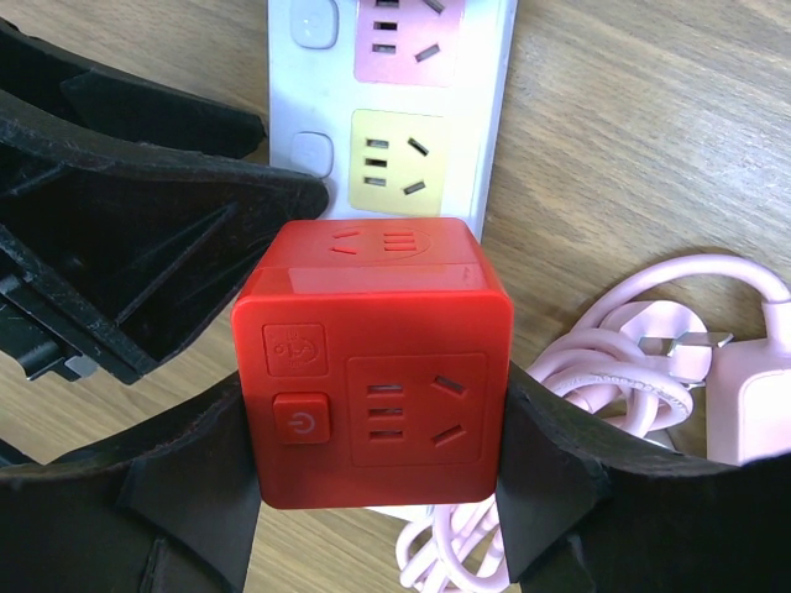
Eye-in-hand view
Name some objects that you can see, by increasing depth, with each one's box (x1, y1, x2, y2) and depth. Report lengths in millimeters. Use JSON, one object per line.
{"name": "white power strip", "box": [269, 0, 517, 237], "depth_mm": 159}
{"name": "pink power extension cord", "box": [396, 254, 791, 593], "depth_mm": 159}

